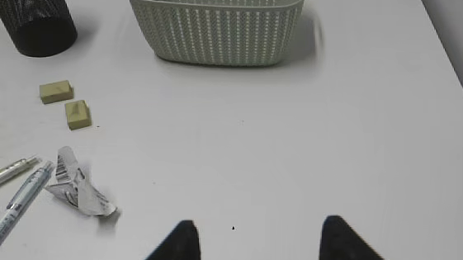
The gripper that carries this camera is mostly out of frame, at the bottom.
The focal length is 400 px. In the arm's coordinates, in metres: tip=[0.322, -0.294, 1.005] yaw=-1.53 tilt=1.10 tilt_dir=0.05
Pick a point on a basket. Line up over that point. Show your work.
Basket: pixel (219, 26)
Spot straight below the gripper: below the picture
Error right in the picture ≈ -0.042 m
Error up in the picture ≈ 0.348 m
Picture right, in the arm's axes = (cos(yaw), sin(yaw)) = (cos(-1.53), sin(-1.53)) = (0.041, -0.999)
Picture up, in the arm's axes = (-sin(yaw), cos(yaw)) = (0.999, 0.041)
Move = error right × picture right + error up × picture up = -0.042 × (0.041, -0.999) + 0.348 × (0.999, 0.041) = (0.346, 0.056) m
Target = tip + move = (0.322, -0.294) + (0.346, 0.056) = (0.668, -0.238) m
Length of the move = √(0.346² + 0.056²) = 0.351 m
Lined up before the move (within 0.02 m)? 0.351 ≥ 0.02, so no
